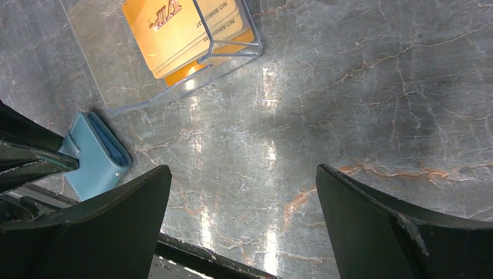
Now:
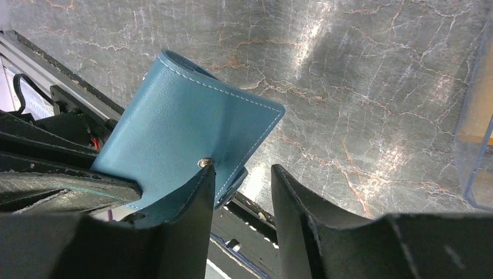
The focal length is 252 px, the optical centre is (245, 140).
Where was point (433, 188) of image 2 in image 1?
[186, 133]
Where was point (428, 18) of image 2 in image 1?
[118, 22]
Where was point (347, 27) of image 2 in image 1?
[93, 48]
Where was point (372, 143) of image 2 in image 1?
[143, 119]
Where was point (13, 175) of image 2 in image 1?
out of view
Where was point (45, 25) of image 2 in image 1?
out of view
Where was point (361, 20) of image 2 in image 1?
[96, 40]
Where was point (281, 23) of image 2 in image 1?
[68, 64]
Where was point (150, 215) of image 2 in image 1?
on the gripper
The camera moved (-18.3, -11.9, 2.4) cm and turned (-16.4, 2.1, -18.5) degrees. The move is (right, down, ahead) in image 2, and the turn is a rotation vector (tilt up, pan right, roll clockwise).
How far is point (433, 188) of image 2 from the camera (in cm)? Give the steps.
In image 1: (186, 133)
Lens distortion: small
Without the rotation = (186, 133) rotated by (16.4, -2.1, 18.5) degrees = (190, 37)
Parallax in x = 190 - 433 = -243 px
Pixels from centre = 190 - 245 = -55 px
Depth = (focal length · move right - pixels from centre · move ahead) / parallax = (252 · (-18.3) - (-55) · 2.4) / (-243) = (-4611.6 - (-132)) / (-243) = -4479.6 / (-243) = 18.4 cm
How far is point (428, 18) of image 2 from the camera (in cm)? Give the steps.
In image 1: (118, 22)
Lens distortion: small
Without the rotation = (118, 22) rotated by (16.4, -2.1, 18.5) degrees = (143, -135)
Parallax in x = 143 - 428 = -285 px
Pixels from centre = 143 - 245 = -102 px
Depth = (focal length · move right - pixels from centre · move ahead) / parallax = (252 · (-18.3) - (-102) · 2.4) / (-285) = (-4611.6 - (-244.8)) / (-285) = -4366.8 / (-285) = 15.3 cm
